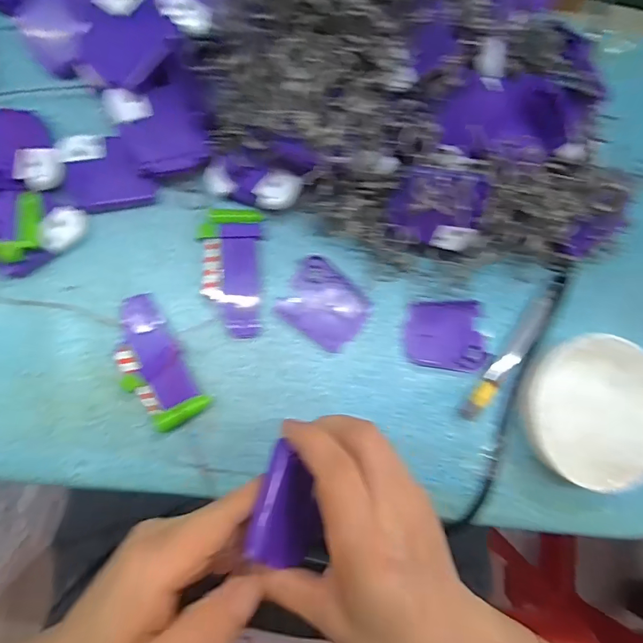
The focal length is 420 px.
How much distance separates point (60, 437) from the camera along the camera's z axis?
0.28 m

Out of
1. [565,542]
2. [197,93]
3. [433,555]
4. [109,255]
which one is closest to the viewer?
[433,555]

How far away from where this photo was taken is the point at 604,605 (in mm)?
1162

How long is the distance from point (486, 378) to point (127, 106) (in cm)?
30.7

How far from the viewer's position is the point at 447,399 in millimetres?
311

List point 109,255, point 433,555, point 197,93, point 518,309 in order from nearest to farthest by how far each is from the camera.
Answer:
point 433,555
point 197,93
point 109,255
point 518,309

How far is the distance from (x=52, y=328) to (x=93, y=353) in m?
0.03

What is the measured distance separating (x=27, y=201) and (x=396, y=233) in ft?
0.79

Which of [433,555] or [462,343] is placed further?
[462,343]

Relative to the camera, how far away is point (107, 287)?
29.2 cm

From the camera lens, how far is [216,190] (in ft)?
0.98

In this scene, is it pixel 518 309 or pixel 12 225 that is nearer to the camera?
pixel 12 225

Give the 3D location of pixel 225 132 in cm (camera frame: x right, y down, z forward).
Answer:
(-6.0, -11.9, 26.7)

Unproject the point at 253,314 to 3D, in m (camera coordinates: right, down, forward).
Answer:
(-0.048, -0.005, 0.302)

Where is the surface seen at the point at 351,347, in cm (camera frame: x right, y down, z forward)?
(2.2, 1.9, 30.9)

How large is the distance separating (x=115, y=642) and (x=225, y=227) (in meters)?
0.23

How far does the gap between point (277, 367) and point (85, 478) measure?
0.14 metres

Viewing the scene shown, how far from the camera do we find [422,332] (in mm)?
319

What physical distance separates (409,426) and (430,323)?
0.08 meters

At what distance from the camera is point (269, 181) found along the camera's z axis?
28.6 cm

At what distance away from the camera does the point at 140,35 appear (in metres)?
0.26

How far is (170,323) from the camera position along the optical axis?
291 mm

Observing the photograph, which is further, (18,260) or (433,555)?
(18,260)
